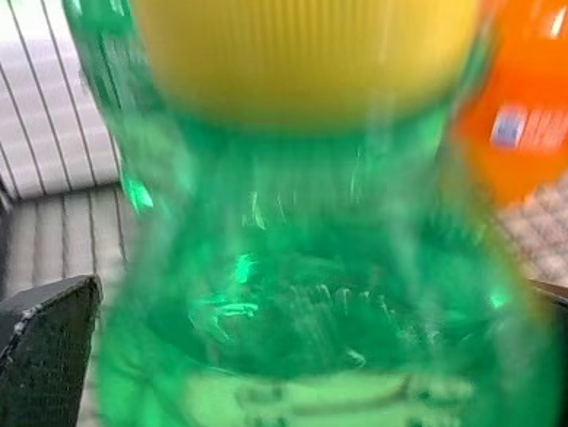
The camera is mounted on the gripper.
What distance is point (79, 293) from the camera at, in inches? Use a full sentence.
The distance from the camera to point (79, 293) is 3.6 inches.

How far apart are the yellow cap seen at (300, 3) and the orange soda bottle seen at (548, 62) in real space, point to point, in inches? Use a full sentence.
Measured in 3D, the distance from the yellow cap seen at (300, 3) to the orange soda bottle seen at (548, 62) is 6.5 inches.

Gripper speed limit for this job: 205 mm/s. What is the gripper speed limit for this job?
205 mm/s

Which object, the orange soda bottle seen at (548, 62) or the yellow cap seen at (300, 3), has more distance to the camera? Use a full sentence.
Comparing the orange soda bottle seen at (548, 62) with the yellow cap seen at (300, 3), the object at greater depth is the orange soda bottle.

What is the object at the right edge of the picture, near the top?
An orange bottle

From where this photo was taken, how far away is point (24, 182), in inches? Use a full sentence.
From the lens, point (24, 182) is about 11.3 inches away.

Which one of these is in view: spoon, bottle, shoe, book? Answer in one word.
Bottle

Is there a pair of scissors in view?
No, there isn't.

